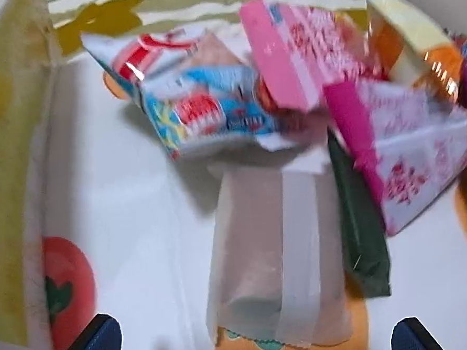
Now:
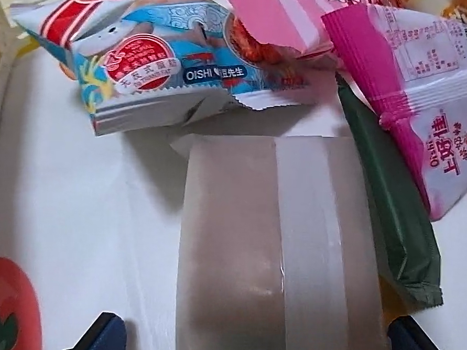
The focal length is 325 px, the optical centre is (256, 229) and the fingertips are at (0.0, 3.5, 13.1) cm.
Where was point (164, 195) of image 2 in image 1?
[198, 202]
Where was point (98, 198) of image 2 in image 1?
[146, 199]
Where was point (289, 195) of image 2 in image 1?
[291, 214]
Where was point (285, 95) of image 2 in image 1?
[290, 137]
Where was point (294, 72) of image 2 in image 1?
[297, 119]
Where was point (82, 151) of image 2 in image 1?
[131, 160]
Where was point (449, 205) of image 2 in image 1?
[402, 226]
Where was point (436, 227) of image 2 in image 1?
[389, 240]
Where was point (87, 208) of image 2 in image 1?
[137, 206]
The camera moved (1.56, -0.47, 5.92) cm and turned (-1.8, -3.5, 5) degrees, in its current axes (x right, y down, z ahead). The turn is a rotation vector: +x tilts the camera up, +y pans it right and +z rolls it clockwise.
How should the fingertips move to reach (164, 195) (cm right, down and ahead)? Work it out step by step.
In image 1: (198, 202)
Lens distortion: small
With the camera's turn undone = (198, 202) rotated by (1.8, 3.5, -5) degrees = (216, 196)
Disparity in x = 216 - 164 = 52 px
Pixels from centre = 216 - 256 = -40 px
Depth = (focal length * move right - pixels from centre * move ahead) / disparity = (325 * 1.56 - (-40) * 5.92) / 52 = (507 - (-236.8)) / 52 = 743.8 / 52 = 14.3 cm
Right of the camera: about -4.2 cm
Down from the camera: about -1.6 cm
Offset = (right, down, depth) - fingertips = (-4.2, -1.6, 14.3) - (0.0, 3.5, 13.1) = (-4.2, -5.1, 1.2) cm
Is that point where the fingertips would close? no
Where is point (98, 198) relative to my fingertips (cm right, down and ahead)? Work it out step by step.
In image 1: (146, 199)
Lens distortion: too large to triangulate
Depth: about 13.9 cm
Right of the camera: about -7.5 cm
Down from the camera: about -1.5 cm
Offset = (right, down, depth) - fingertips = (-7.5, -1.5, 13.9) - (0.0, 3.5, 13.1) = (-7.5, -5.0, 0.8) cm
Is that point where the fingertips would close? no
